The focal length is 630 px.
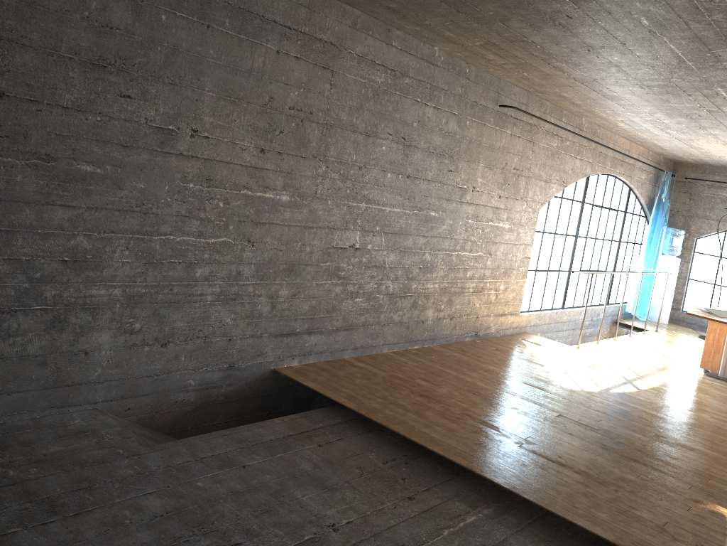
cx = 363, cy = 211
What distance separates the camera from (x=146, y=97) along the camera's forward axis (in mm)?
3292

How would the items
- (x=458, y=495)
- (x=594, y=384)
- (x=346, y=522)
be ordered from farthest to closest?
(x=594, y=384)
(x=458, y=495)
(x=346, y=522)

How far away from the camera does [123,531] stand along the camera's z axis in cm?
235

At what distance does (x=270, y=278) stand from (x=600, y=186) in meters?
27.8

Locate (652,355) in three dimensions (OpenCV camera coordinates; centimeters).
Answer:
(326, 161, 705)

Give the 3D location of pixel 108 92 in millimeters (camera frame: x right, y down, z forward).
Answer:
(-1276, -597, 3142)

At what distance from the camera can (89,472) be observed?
107 inches

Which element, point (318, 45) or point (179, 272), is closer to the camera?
point (179, 272)

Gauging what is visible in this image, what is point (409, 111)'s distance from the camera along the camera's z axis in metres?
4.91

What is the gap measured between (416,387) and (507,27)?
8.28ft

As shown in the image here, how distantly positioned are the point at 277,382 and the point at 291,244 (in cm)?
97

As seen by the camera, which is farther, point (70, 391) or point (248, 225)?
point (248, 225)

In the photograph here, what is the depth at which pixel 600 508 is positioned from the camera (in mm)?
3047

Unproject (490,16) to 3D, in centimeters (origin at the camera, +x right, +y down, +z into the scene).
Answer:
(80, -122, 393)

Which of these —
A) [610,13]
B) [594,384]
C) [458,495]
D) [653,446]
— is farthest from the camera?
[594,384]

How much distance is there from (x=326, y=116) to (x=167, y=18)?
1.29 meters

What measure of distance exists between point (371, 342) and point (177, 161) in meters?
2.32

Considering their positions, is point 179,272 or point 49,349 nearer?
point 49,349

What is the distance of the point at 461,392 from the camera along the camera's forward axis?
447cm

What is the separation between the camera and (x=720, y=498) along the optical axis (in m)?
3.43

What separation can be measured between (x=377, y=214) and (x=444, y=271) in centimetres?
115

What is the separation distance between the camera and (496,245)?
247 inches

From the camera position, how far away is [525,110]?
625cm
